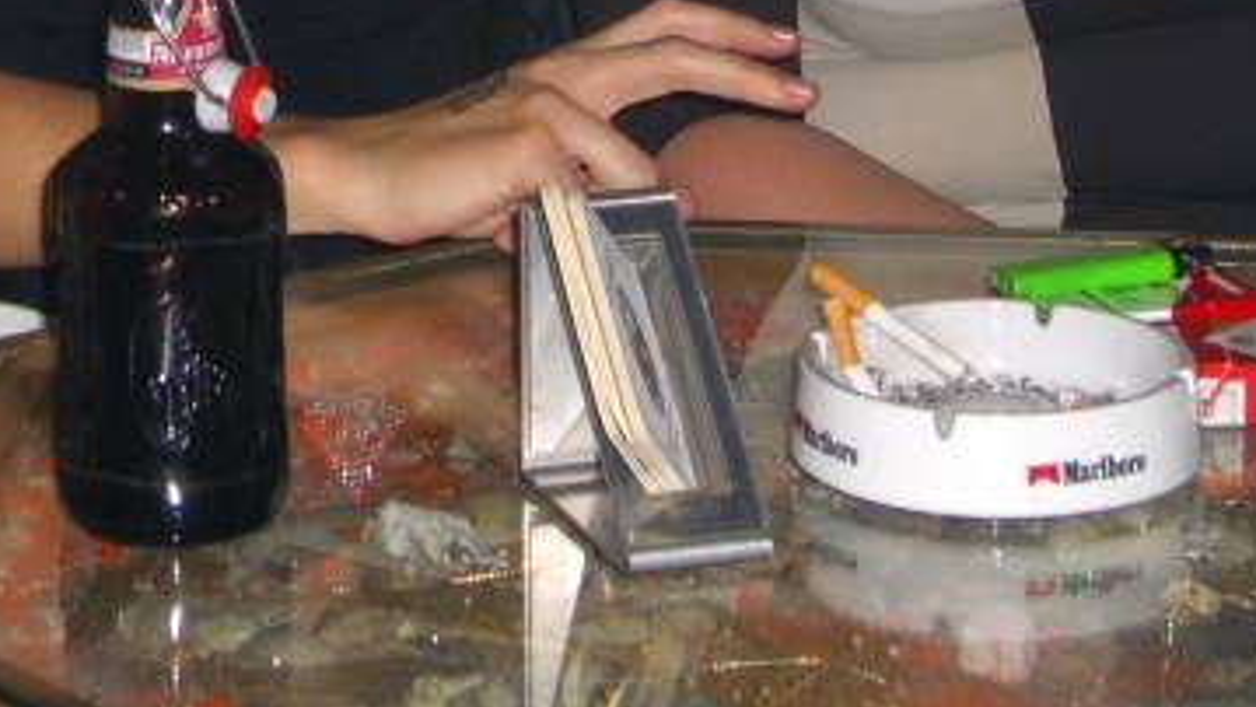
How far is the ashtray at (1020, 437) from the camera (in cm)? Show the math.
Opposite edges: (789, 414), (1199, 414)
Physical span: about 14.1 cm
Span in pixels = 1199 - 789 = 410 px
Focal length: about 5490 px
Depth = focal length * physical span / span in pixels = 5490 * 14.1 / 410 = 188.8 cm
